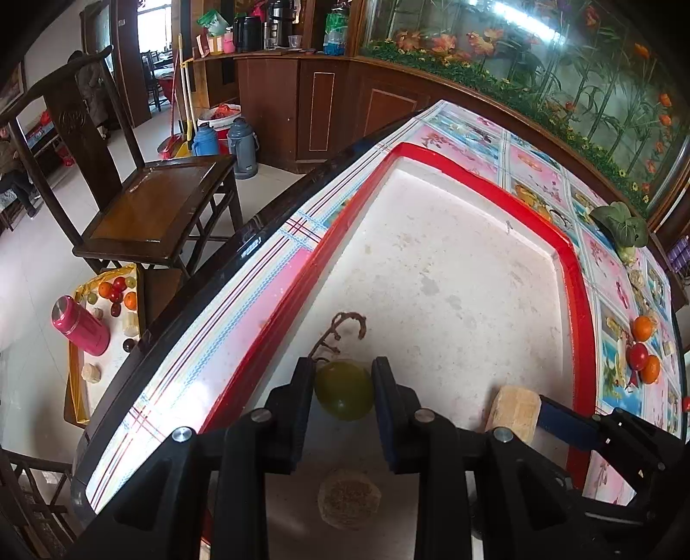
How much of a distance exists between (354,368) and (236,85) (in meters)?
2.10

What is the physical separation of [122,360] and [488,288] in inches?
20.92

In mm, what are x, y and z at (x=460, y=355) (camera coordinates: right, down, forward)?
(69, 34, 139)

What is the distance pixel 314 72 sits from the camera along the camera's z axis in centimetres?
90.1

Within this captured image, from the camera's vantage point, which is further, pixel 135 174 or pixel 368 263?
pixel 135 174

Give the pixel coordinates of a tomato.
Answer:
(638, 356)

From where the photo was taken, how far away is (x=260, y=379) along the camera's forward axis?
11.2 cm

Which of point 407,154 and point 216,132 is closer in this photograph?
point 407,154

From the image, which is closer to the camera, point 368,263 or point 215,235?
point 368,263

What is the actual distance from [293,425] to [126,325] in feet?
1.56

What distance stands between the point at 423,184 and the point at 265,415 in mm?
222

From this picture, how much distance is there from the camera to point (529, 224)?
0.20 metres

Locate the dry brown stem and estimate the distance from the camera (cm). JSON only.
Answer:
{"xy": [333, 327], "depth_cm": 13.9}

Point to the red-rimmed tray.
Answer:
(578, 293)

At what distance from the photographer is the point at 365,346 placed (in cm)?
13.6

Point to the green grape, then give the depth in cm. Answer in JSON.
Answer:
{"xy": [344, 390], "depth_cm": 10.5}

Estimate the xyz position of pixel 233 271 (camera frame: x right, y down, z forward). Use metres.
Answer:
(-0.062, -0.015, 0.142)

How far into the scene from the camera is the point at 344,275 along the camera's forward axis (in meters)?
0.16

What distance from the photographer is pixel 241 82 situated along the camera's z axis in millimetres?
1007

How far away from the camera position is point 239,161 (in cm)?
124.5

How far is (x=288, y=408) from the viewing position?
0.272 feet
